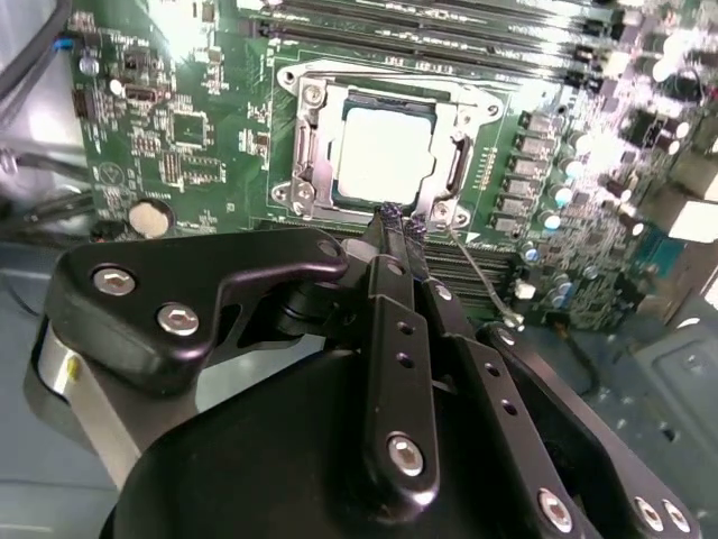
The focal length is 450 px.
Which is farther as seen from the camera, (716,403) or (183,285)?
(716,403)

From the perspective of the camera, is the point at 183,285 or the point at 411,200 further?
the point at 411,200

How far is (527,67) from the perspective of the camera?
0.632ft

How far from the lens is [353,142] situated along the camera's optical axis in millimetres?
204

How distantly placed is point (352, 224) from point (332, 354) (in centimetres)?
15.1

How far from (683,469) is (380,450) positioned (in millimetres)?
185

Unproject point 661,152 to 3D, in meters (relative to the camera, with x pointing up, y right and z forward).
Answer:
(0.056, 0.148, 0.214)

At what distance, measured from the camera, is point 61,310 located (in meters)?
0.068

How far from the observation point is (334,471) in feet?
0.210

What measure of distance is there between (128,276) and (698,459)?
216 millimetres

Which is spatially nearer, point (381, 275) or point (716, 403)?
point (381, 275)

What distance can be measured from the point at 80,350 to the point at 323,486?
0.143 ft

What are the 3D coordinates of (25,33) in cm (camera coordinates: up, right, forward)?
(10.7, -15.1, 20.1)

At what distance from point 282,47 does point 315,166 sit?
0.173 feet

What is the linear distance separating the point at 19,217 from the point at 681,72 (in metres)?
0.335

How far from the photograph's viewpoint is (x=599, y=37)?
181mm

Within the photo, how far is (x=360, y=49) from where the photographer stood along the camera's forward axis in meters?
0.189

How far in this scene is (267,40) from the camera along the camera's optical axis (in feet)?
0.622

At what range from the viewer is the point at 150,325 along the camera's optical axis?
68 millimetres

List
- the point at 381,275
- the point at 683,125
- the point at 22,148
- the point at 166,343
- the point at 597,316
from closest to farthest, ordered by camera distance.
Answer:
the point at 166,343 < the point at 381,275 < the point at 683,125 < the point at 22,148 < the point at 597,316

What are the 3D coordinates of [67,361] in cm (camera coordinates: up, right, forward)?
(-1.5, -4.7, 7.2)

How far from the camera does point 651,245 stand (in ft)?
0.775

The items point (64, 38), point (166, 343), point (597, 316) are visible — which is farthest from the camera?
point (597, 316)
